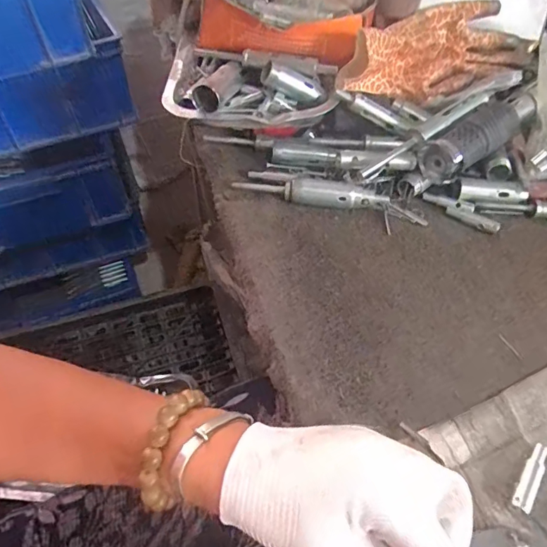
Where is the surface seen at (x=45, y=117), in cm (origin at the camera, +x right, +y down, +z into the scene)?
(-34.9, -23.9, 71.9)

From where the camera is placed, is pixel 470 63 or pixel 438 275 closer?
pixel 438 275

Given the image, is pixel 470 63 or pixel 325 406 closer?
pixel 325 406

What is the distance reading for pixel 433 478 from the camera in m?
0.250

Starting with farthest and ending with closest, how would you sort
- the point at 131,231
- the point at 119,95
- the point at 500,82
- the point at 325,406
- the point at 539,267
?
the point at 131,231 > the point at 119,95 > the point at 500,82 > the point at 539,267 > the point at 325,406

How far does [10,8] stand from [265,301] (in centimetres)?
51.8

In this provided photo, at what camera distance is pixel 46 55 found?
641mm

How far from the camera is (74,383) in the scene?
31.2 cm

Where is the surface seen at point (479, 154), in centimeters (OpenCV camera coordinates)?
(20.4, -11.7, 45.6)

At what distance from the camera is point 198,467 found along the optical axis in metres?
0.261

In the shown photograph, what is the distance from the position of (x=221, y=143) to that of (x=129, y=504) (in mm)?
366

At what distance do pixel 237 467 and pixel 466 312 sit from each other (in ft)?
0.782

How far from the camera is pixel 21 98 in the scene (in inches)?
26.71

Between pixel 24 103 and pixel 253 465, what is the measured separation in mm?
660

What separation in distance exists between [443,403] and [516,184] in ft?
0.850

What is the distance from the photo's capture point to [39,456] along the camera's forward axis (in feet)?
0.952

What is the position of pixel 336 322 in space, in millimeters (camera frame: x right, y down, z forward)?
(51, 40, 378)

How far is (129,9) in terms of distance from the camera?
39.99 inches

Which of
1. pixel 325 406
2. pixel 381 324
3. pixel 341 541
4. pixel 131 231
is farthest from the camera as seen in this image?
pixel 131 231

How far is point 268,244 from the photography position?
0.426 metres

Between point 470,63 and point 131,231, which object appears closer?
point 470,63

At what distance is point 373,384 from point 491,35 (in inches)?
15.82

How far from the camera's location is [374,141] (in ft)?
1.581
